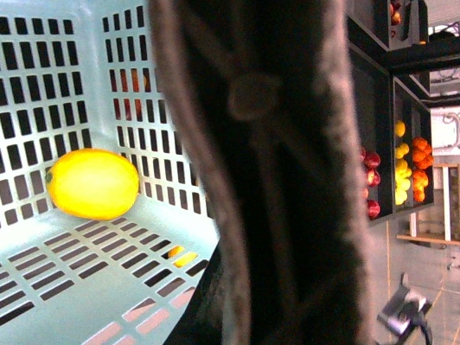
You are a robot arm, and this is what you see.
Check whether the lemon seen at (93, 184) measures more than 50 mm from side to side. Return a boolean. True
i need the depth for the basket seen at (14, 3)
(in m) 0.27
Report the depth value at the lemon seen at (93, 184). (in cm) 30
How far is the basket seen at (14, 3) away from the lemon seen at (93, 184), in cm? 16
